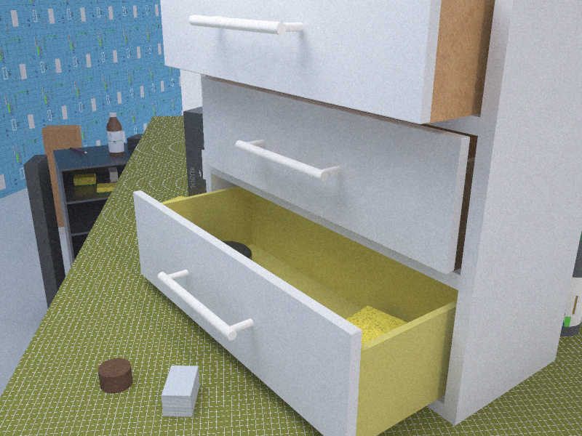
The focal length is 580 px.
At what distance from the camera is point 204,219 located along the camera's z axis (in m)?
0.90

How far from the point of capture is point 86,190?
2444mm

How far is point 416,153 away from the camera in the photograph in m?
0.54

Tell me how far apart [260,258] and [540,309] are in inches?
16.87

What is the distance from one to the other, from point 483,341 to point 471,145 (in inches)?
10.17

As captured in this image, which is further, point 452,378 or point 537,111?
point 452,378

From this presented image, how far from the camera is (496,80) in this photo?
0.47 m

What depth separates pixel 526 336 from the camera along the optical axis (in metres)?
0.63

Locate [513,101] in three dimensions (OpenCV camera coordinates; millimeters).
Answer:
(186, -98, 486)

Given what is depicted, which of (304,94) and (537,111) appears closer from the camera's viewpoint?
(537,111)

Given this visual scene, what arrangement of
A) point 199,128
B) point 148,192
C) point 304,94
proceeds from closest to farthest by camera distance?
point 304,94, point 199,128, point 148,192

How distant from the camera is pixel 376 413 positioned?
54.8 centimetres

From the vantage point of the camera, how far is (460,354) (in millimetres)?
568

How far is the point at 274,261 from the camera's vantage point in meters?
0.91

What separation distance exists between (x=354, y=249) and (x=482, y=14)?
363mm

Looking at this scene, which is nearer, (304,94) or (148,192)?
(304,94)

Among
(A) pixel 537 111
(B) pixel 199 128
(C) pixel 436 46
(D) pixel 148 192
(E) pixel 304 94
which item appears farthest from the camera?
(D) pixel 148 192

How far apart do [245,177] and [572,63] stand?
425 millimetres

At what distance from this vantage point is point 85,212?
2.59 metres

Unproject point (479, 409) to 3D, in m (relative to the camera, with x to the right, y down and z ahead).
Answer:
(0.200, 0.204, 0.617)

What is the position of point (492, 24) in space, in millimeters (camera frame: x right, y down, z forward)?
(161, -154, 463)

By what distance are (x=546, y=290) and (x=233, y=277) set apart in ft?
1.12

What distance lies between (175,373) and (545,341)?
1.383ft
